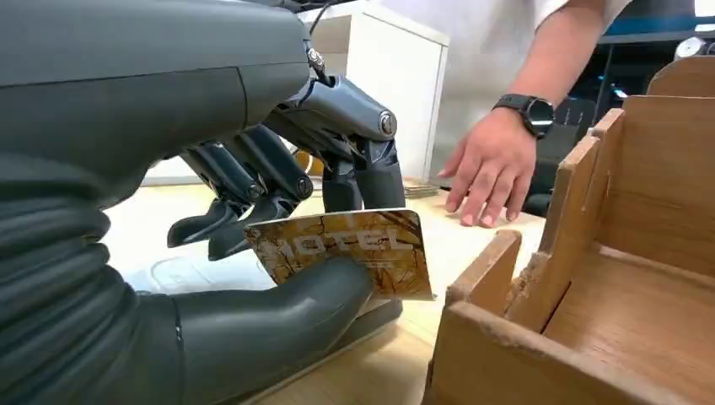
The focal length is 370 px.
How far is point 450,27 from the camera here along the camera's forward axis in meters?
0.59

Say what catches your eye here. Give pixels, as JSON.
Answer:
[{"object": "wooden box", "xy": [590, 254]}, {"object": "card", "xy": [389, 253]}]
